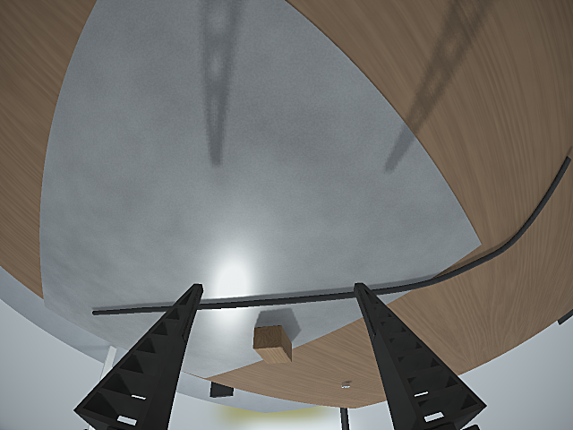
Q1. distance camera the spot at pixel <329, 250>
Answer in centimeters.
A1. 15.3 cm

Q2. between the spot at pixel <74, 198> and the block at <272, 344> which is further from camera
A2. The block at <272, 344>

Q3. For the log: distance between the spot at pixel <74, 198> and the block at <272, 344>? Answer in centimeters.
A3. 18.0 cm

